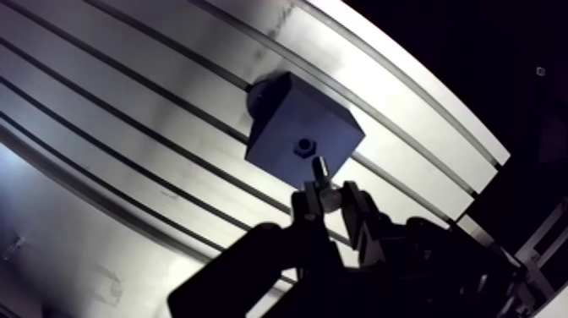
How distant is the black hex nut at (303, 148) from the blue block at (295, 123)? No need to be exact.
About 27 millimeters, straight-line.
